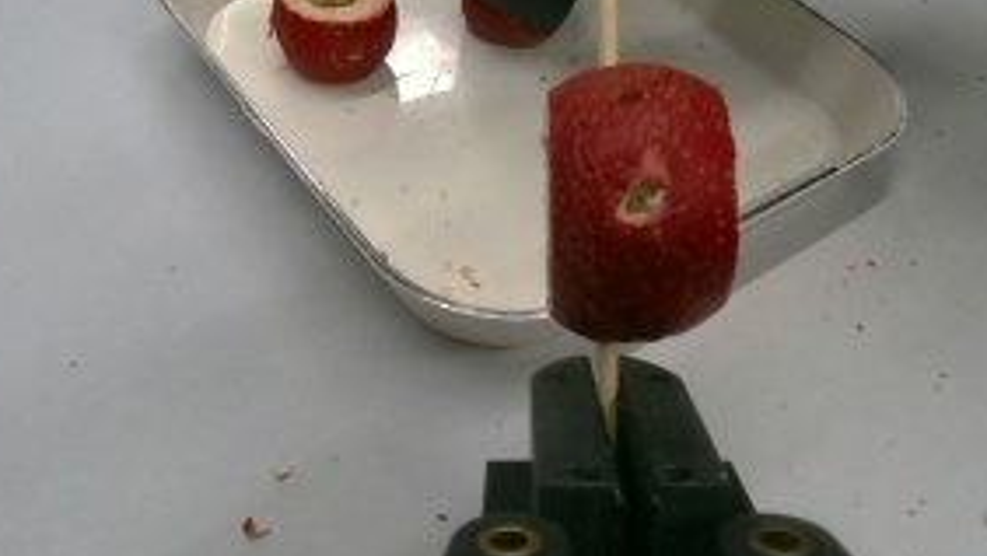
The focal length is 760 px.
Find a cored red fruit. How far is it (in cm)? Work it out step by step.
Position in the image: (642, 155)
Edges: (642, 64), (642, 337)
Size in the image = 337 - 64 = 273 px
Real size ≈ 2.6 cm
Depth = focal length * real size / size in the image = 760 * 2.6 / 273 = 7.2 cm
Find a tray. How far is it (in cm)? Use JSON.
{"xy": [411, 145], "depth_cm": 18.0}
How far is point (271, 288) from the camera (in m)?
0.15
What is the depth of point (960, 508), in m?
0.15
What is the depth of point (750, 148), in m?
0.20
